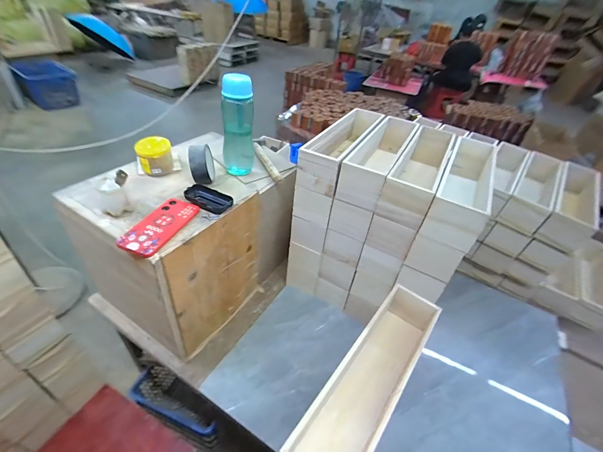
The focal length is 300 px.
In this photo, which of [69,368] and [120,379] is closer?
[69,368]

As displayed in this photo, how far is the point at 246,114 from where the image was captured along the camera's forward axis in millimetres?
709

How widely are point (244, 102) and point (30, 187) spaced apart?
2390mm

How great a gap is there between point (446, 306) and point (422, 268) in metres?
0.35

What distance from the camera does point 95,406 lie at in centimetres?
87.8

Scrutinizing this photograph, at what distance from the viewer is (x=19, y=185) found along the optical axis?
2.14 metres

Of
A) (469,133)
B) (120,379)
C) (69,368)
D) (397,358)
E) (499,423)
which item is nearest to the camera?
(397,358)

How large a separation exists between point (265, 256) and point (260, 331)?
215mm

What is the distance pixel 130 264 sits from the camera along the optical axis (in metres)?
0.60

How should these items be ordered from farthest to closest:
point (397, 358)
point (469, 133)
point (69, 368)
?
point (469, 133) > point (69, 368) > point (397, 358)

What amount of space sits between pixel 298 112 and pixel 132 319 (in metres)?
1.58

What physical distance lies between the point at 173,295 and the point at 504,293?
39.17 inches

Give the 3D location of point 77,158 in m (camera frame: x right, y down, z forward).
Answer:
(-1.642, -0.492, 2.190)

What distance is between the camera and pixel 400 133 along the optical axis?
0.88 metres

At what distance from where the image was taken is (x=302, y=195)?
0.74 metres

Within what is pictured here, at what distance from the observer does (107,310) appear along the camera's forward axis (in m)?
0.84

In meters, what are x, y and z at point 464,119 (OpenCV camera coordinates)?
(1.202, -0.787, 2.203)

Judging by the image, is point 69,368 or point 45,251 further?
point 45,251

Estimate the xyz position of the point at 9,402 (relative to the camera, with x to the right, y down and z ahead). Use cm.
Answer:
(-65.4, 39.6, 66.9)

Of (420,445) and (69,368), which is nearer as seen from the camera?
(420,445)

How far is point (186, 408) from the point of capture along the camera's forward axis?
4.064ft

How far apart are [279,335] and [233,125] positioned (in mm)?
569

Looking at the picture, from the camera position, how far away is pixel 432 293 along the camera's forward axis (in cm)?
68.2
